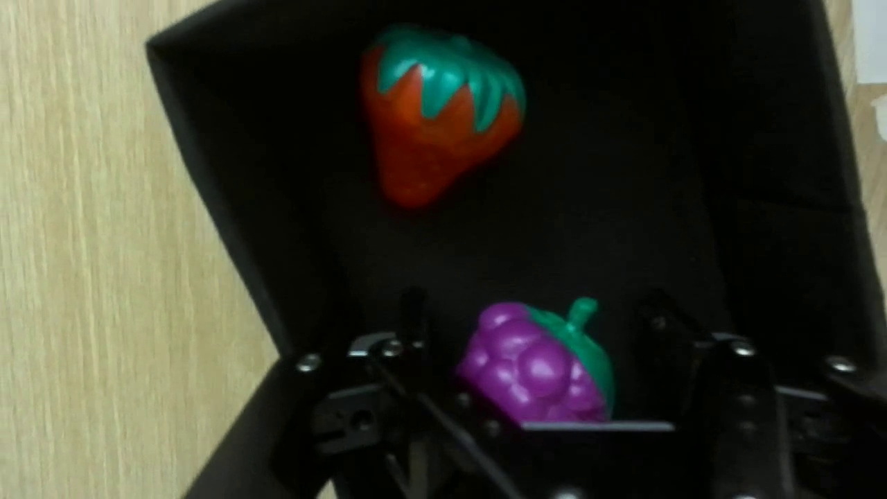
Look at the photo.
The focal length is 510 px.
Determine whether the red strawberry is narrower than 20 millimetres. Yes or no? no
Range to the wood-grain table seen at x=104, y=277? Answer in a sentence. In this image, the depth of the wood-grain table is roughly 180 millimetres.
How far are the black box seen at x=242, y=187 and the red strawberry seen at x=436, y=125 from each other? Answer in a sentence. The 3D distance between the black box and the red strawberry comes to 50 millimetres.
